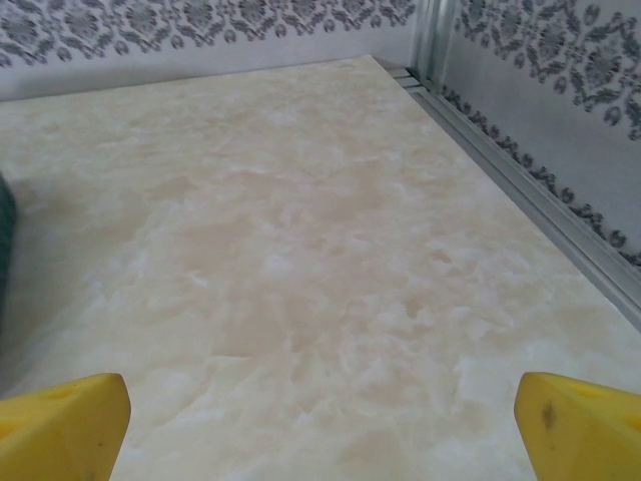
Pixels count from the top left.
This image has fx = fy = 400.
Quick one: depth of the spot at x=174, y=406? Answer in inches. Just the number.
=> 8
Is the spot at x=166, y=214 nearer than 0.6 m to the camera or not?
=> Yes
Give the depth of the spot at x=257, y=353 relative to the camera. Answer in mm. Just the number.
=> 214
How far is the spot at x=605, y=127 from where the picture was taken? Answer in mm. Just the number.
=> 311
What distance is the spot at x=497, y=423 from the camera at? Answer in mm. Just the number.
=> 185
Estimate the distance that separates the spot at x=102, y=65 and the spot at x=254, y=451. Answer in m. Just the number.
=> 0.45
